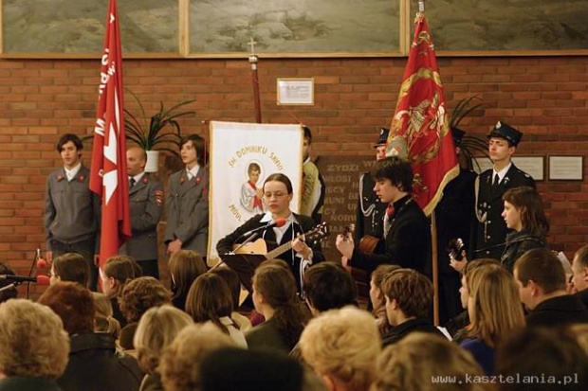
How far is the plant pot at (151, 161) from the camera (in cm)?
1341.4
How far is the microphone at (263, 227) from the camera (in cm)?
961.7
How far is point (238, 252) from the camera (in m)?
9.74
